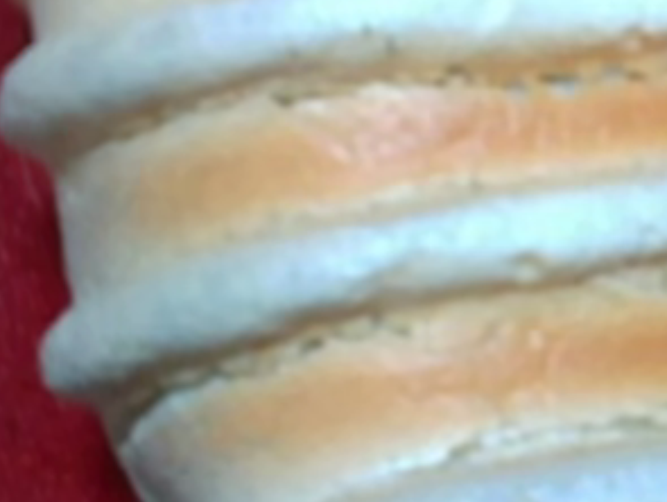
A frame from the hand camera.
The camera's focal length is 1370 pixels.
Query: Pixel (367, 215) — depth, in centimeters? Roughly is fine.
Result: I'd say 8 centimeters.
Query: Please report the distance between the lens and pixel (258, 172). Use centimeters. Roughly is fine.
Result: The depth is 9 centimeters.
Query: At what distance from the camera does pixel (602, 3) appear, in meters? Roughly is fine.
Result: The depth is 0.09 meters.
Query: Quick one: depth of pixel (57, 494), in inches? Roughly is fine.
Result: Estimated at 5 inches.
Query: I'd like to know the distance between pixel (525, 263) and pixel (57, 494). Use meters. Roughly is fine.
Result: It's about 0.06 meters.
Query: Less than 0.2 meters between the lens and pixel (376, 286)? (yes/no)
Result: Yes.
